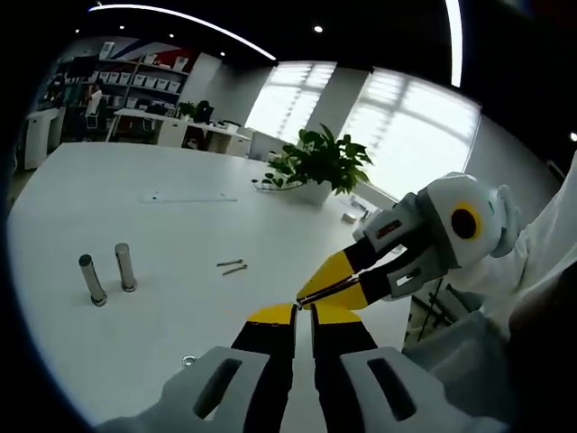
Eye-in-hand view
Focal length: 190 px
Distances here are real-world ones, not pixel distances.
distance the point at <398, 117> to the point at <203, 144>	136.2in
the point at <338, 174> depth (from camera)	30.7in
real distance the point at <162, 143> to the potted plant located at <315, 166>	98.6in
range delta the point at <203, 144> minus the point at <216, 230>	112.7in
